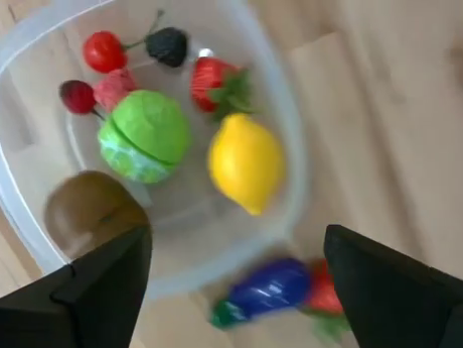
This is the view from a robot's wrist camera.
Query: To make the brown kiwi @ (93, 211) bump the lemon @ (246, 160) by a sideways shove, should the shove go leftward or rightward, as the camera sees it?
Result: Rightward.
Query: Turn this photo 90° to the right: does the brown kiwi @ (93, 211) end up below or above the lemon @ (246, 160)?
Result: Above.
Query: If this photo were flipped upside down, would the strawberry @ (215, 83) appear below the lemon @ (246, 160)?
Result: Yes.
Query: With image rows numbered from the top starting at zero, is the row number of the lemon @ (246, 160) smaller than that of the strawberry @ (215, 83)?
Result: No.
